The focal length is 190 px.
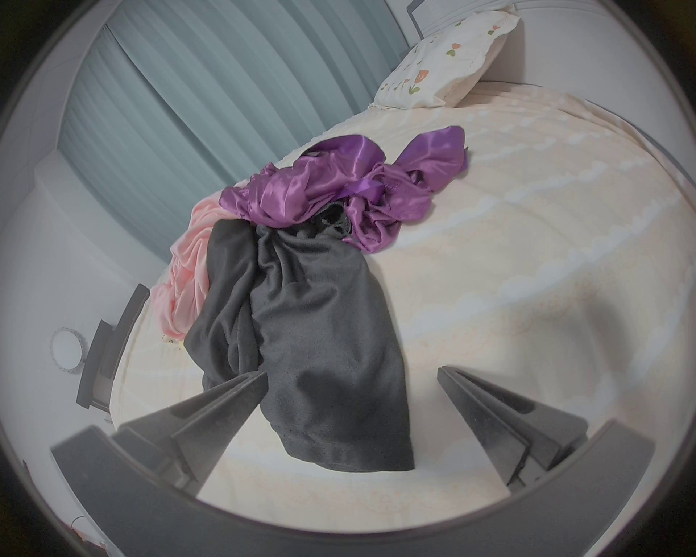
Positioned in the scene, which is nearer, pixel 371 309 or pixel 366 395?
pixel 366 395

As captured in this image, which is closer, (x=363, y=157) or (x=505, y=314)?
(x=505, y=314)

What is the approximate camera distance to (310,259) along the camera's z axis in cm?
17.0

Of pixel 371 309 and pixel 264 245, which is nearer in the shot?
pixel 371 309

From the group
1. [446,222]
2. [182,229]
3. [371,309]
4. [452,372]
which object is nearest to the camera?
[452,372]

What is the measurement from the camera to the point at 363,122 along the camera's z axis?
0.544m

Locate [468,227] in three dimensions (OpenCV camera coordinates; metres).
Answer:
(0.095, -0.040, 0.129)

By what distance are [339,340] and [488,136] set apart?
32.3 centimetres

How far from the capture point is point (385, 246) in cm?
15.9

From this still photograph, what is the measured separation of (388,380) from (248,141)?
1611 mm

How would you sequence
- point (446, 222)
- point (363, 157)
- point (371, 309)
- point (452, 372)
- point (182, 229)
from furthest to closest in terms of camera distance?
point (182, 229), point (363, 157), point (446, 222), point (371, 309), point (452, 372)

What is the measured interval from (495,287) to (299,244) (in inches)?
6.49

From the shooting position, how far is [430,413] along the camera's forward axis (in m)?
0.078

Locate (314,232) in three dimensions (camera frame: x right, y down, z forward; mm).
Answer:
(-34, -47, 187)

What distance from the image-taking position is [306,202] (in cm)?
16.7

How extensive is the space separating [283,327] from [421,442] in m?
0.117

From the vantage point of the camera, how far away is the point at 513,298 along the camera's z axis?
0.287ft

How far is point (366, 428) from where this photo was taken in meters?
0.082

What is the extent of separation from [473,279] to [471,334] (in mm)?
37

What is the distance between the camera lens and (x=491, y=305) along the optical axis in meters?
0.093

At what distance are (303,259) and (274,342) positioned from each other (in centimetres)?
8.0

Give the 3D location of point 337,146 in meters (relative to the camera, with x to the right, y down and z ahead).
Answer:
(-0.011, -0.158, 0.195)

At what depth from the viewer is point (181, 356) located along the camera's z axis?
0.755 feet
